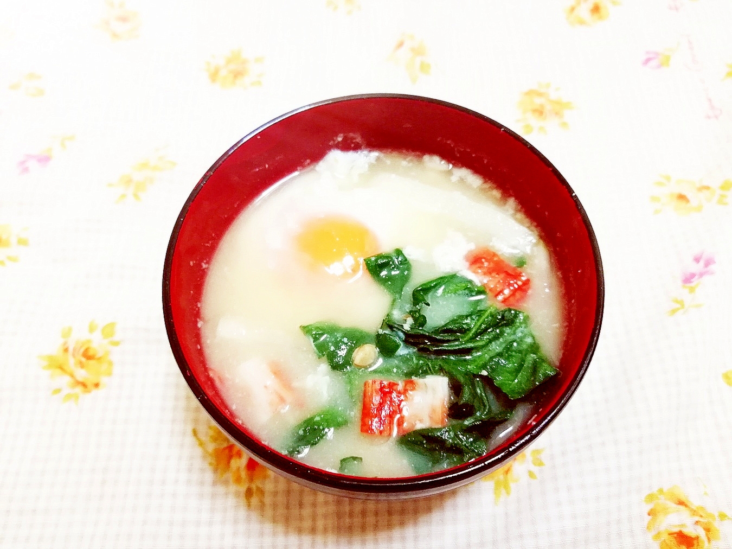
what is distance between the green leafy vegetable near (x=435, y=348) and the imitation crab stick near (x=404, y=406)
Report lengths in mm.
About 18 millimetres
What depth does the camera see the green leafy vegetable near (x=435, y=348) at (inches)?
About 8.6 inches
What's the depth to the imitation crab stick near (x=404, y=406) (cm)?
About 21.2 centimetres
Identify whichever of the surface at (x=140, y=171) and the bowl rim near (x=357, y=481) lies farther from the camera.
The surface at (x=140, y=171)
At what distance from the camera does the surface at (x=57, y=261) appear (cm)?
About 25.8 centimetres
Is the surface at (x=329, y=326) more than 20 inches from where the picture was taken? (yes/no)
No
